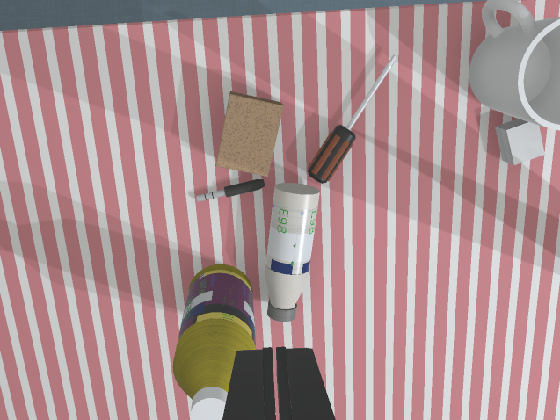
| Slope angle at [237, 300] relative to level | 90° |
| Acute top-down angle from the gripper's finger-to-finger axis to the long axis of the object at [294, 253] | 82° |
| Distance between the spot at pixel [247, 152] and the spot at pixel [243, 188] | 0.047 metres |
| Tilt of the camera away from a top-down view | 17° |
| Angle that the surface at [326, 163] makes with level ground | 8° |
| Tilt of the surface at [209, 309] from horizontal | 90° |
